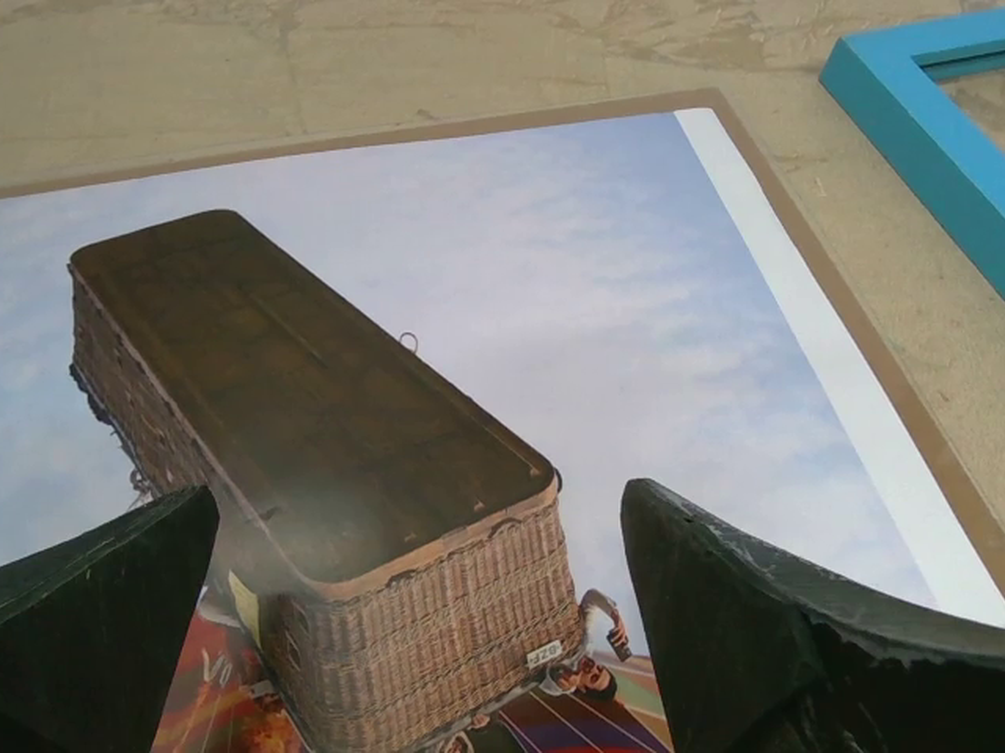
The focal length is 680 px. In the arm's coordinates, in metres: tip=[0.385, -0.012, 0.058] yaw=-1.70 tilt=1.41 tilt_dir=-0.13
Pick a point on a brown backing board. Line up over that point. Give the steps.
Brown backing board: at (1004, 563)
Going straight down, the gripper lands at: (427, 558)
Offset right in the image ≈ 0.160 m
Offset up in the image ≈ -0.002 m
Image right, in the arm's axes = (cos(yaw), sin(yaw)) = (cos(-1.70), sin(-1.70)) = (-0.129, -0.992)
Image up, in the arm's axes = (-sin(yaw), cos(yaw)) = (0.992, -0.129)
Move = offset right × image right + offset up × image up = 0.160 × (-0.129, -0.992) + (-0.002) × (0.992, -0.129) = (-0.023, -0.158) m
New position = tip + move = (0.385, -0.012) + (-0.023, -0.158) = (0.362, -0.170) m
Distance to move = √((-0.023)² + (-0.158)²) = 0.160 m
Lined up before moving (within 0.02 m)? 0.160 ≥ 0.02, so no
